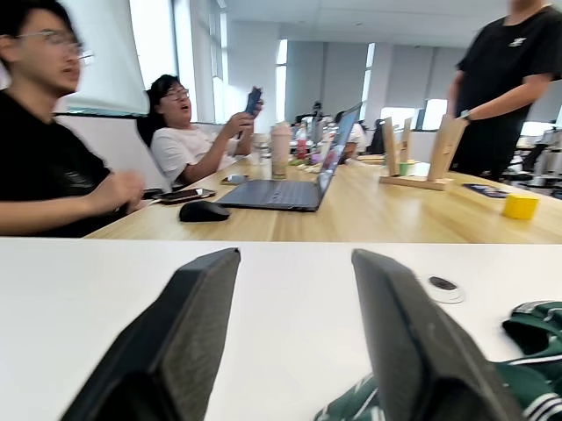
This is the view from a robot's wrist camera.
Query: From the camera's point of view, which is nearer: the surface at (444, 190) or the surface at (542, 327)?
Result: the surface at (542, 327)
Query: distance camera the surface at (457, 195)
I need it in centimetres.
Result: about 72.8 cm
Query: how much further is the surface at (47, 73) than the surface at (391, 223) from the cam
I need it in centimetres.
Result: about 13.2 cm
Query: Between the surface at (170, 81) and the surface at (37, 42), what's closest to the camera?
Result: the surface at (37, 42)
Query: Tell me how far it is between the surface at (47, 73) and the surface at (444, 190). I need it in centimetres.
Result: about 106.6 cm
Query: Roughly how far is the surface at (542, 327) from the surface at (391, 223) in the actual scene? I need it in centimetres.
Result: about 29.1 cm
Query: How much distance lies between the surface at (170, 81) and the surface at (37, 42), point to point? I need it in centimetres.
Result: about 54.7 cm
